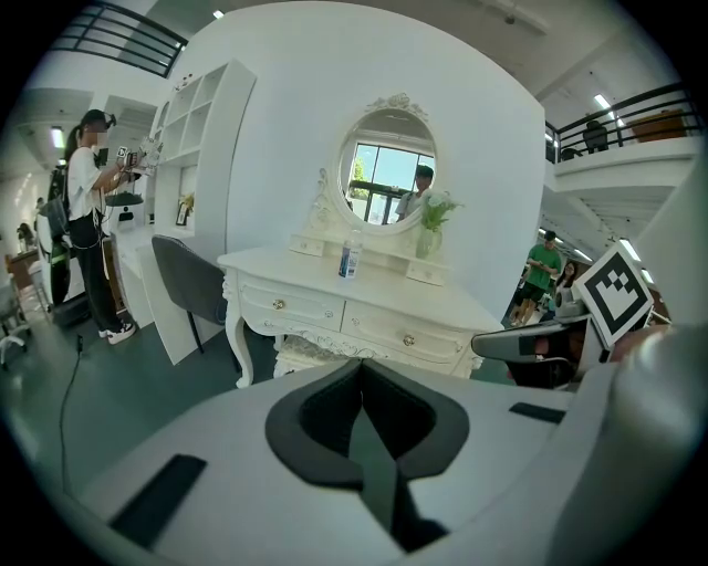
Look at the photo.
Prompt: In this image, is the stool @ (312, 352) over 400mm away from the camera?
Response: Yes

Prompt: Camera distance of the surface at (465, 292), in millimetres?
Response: The surface at (465, 292) sits about 694mm away.

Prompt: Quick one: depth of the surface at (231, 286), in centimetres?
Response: 54.2cm.

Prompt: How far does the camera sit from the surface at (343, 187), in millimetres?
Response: 757mm, roughly.

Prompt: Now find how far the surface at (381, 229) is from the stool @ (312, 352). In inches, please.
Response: Somewhere around 24.7in.

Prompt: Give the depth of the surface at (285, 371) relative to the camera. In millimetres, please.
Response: Roughly 631mm from the viewpoint.

